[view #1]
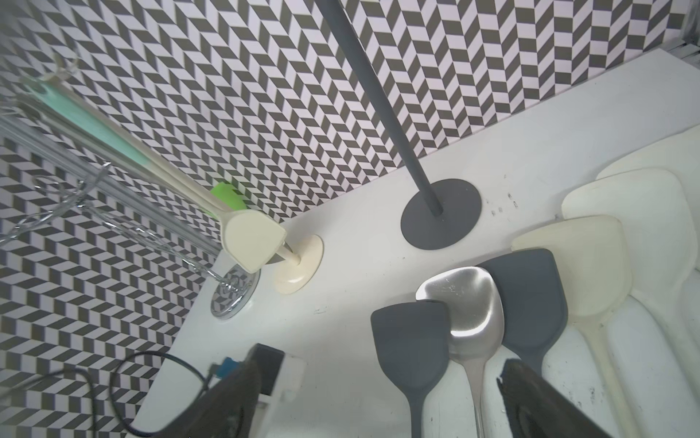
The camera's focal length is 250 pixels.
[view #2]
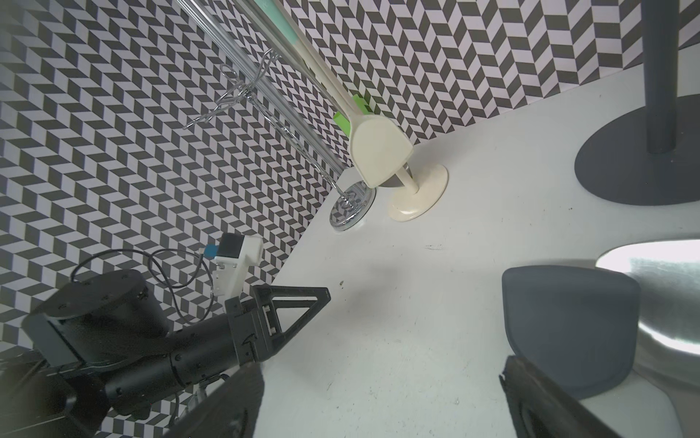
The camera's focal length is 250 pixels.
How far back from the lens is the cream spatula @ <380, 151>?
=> 42 cm.
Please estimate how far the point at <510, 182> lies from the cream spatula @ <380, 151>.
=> 20 cm.
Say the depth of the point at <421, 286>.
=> 33 cm.
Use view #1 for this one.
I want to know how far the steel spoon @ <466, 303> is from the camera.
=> 28 cm.
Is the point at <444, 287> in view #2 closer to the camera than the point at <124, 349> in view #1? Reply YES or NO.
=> YES.
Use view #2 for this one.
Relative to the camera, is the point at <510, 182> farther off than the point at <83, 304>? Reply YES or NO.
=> YES.
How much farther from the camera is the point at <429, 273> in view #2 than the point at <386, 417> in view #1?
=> 6 cm.
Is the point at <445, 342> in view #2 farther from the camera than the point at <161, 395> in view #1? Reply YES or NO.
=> NO.
